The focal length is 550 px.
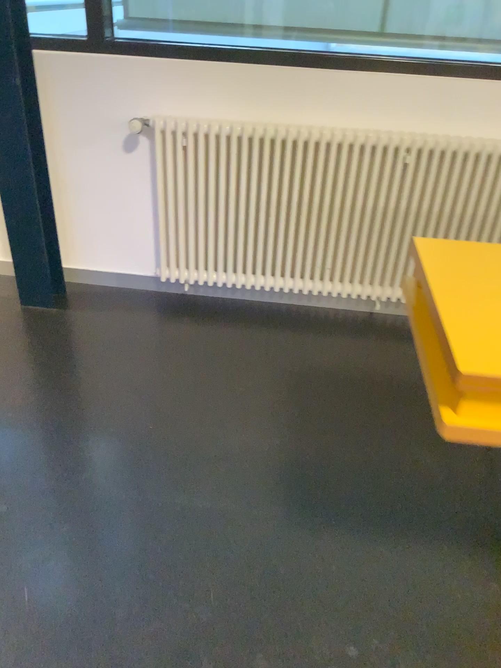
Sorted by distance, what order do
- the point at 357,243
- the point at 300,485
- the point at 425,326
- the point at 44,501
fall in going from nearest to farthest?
the point at 425,326 → the point at 44,501 → the point at 300,485 → the point at 357,243

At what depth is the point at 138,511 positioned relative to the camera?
1.63 metres

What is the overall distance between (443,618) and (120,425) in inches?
45.4

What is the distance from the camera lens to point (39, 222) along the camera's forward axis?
2.43 meters

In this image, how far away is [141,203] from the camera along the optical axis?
2.58 m

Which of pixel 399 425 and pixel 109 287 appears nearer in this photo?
pixel 399 425

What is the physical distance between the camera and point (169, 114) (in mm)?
2332

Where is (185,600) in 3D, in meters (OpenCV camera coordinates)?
(-0.16, 0.69, 1.40)

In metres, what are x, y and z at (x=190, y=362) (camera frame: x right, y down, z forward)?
(-0.24, 0.15, 2.30)

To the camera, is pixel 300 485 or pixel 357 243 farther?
pixel 357 243

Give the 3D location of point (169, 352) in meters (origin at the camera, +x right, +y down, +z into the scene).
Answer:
(-0.34, 0.11, 2.35)

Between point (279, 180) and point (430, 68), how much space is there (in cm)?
73

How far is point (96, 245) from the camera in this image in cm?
274

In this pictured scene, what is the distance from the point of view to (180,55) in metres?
2.25

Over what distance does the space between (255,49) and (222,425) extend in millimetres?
1504

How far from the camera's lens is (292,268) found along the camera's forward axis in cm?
259

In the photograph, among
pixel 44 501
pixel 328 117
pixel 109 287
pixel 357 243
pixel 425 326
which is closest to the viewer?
pixel 425 326

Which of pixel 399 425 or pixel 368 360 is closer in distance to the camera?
pixel 399 425

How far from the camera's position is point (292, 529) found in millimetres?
1605

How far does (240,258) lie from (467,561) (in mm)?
1571

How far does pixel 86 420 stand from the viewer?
6.39ft

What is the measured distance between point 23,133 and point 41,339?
85 centimetres

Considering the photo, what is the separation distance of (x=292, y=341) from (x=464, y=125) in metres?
1.13
